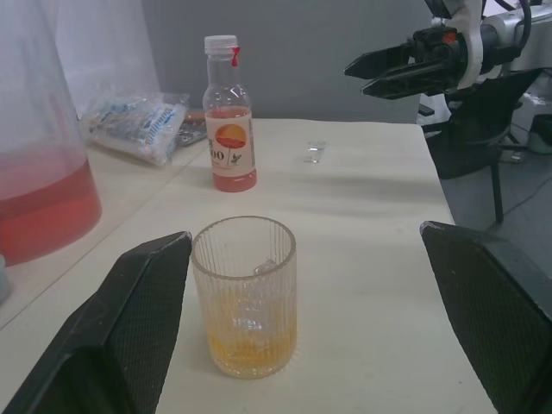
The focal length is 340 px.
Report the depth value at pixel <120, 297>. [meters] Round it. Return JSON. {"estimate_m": 0.06}
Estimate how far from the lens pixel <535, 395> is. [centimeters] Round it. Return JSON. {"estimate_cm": 6}
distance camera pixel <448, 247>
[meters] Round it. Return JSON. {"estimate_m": 0.09}
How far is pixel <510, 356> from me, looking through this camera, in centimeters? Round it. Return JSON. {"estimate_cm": 6}
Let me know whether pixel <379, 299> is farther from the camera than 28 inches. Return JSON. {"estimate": false}
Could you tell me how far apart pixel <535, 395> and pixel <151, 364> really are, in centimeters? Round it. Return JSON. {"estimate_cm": 7}
